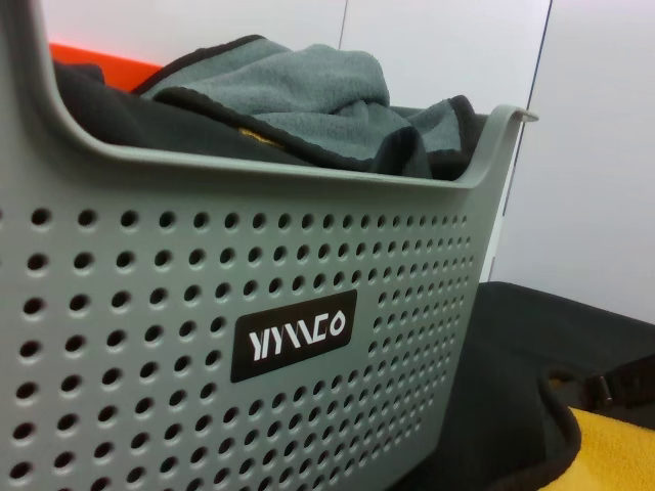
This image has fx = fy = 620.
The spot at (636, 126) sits 78.4 centimetres from the camera.
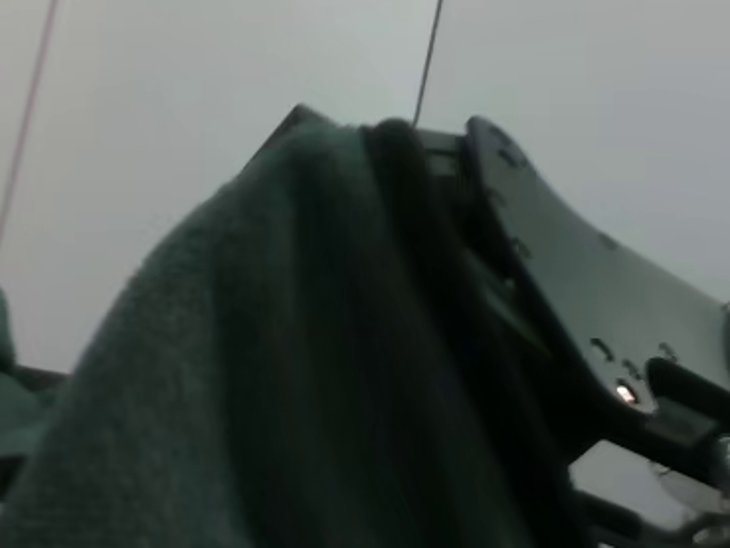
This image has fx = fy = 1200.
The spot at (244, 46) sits 79.8 centimetres from the camera.
